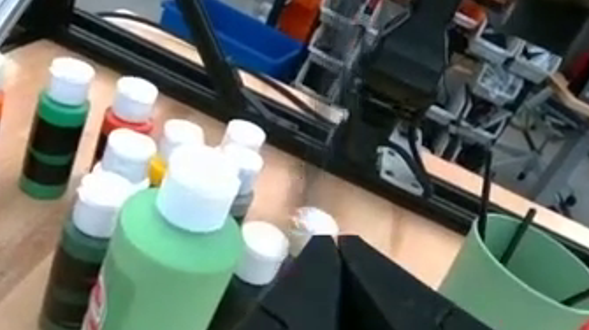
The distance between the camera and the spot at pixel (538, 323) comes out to 0.33m.
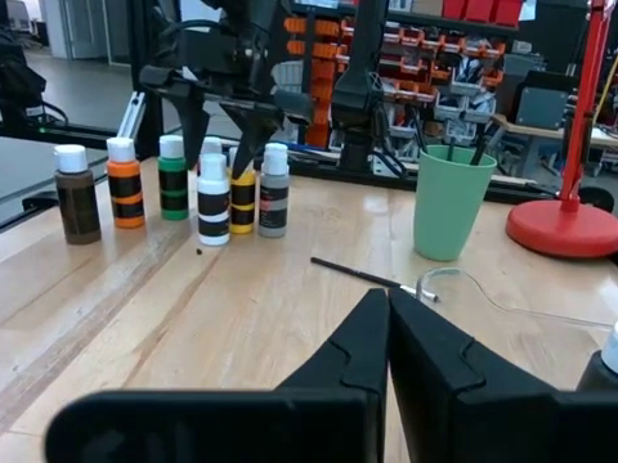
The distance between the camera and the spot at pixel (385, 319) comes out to 0.08m.
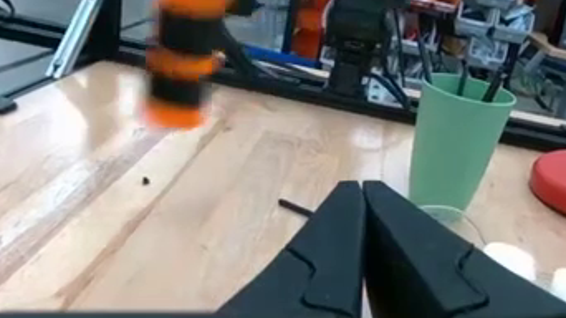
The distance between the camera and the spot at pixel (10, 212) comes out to 0.42m.
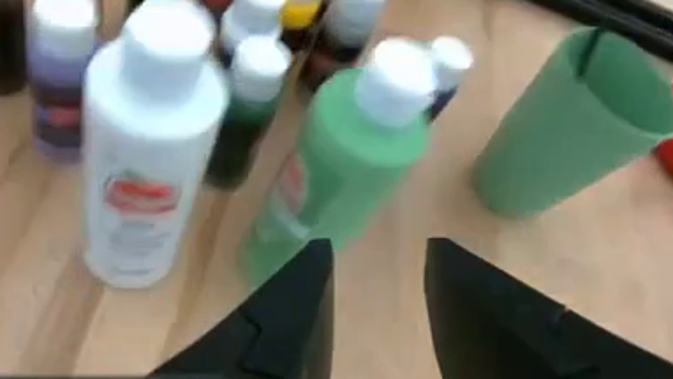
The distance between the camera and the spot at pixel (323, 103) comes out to 0.22m.
